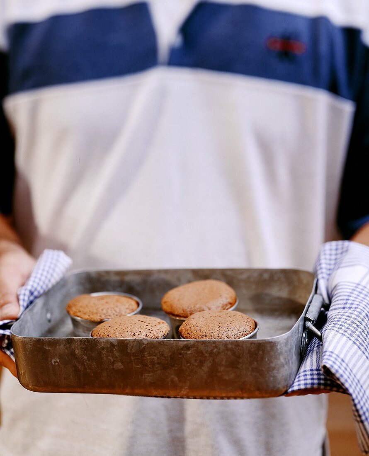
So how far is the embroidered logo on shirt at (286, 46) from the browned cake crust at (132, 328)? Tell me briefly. Close to 434 millimeters.
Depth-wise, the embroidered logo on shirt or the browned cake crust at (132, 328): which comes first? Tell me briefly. The browned cake crust is nearer.
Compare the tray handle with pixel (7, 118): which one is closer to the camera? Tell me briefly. The tray handle is nearer.
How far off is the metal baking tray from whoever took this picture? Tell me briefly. The camera is 602 millimeters from the metal baking tray.
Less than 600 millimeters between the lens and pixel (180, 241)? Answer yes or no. no
